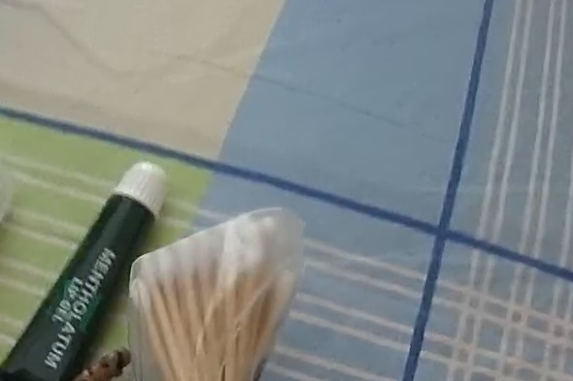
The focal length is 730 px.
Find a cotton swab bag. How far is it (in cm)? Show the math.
Location: (210, 324)
Endpoints: (128, 345), (258, 375)
Apparent span = sqrt((258 - 128)**2 + (375 - 345)**2) = 133 px
True span ~ 2.7 cm
Depth = focal length * true span / apparent span = 730 * 2.7 / 133 = 14.8 cm
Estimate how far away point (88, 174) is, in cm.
23.6
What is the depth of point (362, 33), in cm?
25.9
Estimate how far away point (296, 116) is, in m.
0.24
